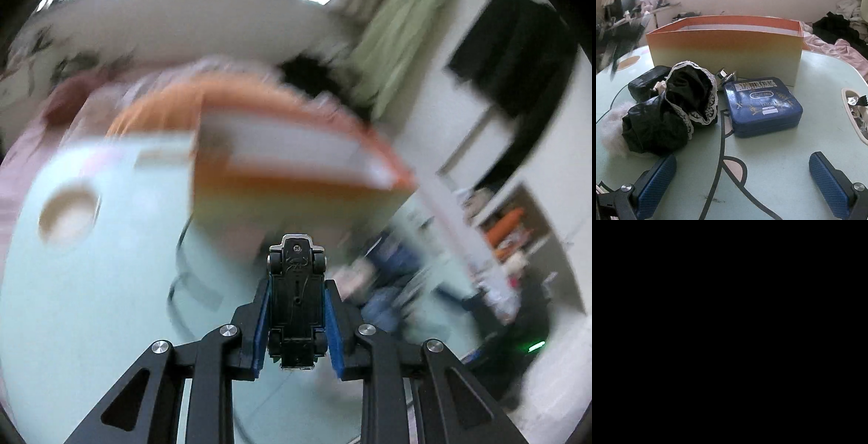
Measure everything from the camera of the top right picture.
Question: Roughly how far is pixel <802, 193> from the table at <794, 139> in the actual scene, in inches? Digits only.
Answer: 2.0

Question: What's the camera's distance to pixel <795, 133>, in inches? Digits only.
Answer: 5.3

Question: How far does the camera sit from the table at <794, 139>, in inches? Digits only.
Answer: 5.1

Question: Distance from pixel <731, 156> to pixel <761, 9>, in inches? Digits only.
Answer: 57.8

